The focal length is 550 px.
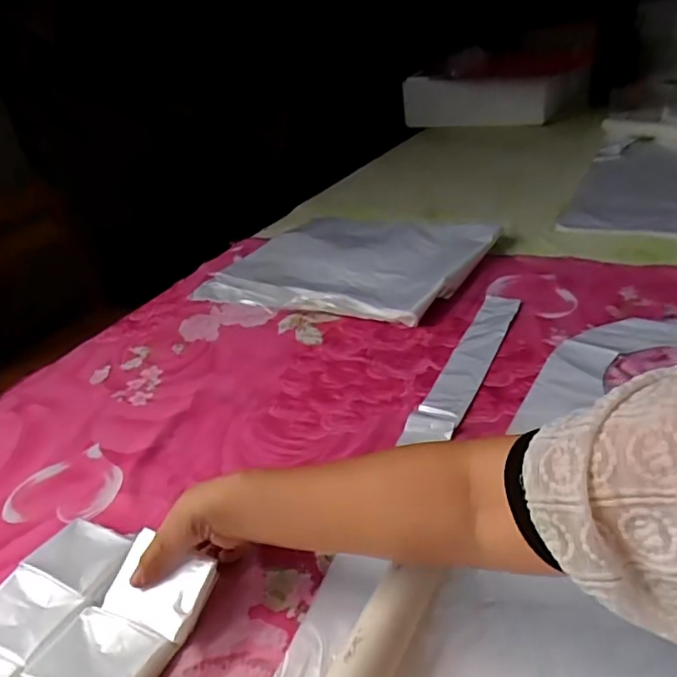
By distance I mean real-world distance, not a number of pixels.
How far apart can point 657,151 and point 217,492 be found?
1.225 meters

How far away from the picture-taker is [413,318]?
0.779 metres

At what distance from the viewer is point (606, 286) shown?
78.9 cm

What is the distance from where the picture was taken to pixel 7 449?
0.682 m

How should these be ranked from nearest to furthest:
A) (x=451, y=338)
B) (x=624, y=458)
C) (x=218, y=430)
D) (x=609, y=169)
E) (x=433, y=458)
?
(x=624, y=458) → (x=433, y=458) → (x=218, y=430) → (x=451, y=338) → (x=609, y=169)

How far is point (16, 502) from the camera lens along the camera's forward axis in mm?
600

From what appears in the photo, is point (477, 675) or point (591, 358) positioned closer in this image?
point (477, 675)

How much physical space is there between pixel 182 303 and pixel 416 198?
77.9 centimetres

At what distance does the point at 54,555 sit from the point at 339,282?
560 mm

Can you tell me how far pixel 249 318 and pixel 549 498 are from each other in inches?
25.42

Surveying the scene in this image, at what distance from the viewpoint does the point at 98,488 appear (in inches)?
23.66

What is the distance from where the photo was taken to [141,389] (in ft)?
2.460

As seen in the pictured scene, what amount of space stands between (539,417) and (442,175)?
3.533 feet

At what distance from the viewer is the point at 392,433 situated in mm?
609

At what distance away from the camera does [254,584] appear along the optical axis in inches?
18.69

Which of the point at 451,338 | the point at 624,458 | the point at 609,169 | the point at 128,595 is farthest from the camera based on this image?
the point at 609,169

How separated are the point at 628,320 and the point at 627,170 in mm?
590

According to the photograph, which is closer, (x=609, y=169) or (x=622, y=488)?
(x=622, y=488)

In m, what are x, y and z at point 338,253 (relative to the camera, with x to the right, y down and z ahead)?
(0.001, -0.152, 0.978)

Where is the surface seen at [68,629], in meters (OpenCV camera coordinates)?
(-0.216, 0.233, 0.442)

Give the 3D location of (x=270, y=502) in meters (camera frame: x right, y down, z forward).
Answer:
(-0.049, 0.119, 0.401)

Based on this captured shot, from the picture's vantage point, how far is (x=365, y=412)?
654 millimetres

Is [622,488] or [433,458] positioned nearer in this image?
[622,488]
